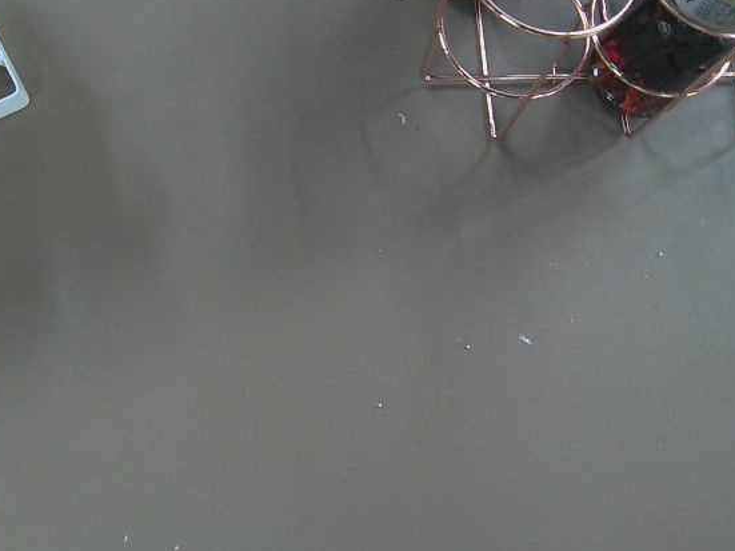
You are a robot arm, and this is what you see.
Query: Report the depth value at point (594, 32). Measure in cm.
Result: Close to 28.3 cm.
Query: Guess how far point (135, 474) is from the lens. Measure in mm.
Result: I'd say 333 mm.
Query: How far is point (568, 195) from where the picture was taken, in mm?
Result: About 389 mm from the camera.
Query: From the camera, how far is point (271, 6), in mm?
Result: The camera is 399 mm from point (271, 6).
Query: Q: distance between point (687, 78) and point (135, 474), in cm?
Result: That's roughly 37.2 cm.
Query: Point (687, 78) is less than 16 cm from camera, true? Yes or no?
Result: no
